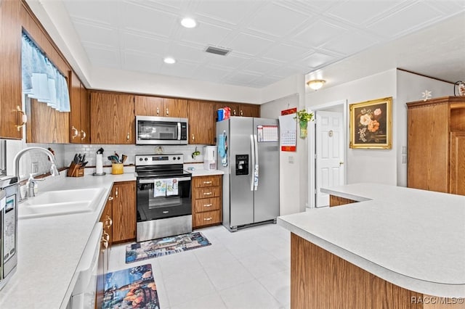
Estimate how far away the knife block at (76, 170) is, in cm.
294.5
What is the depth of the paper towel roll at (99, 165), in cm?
325.2
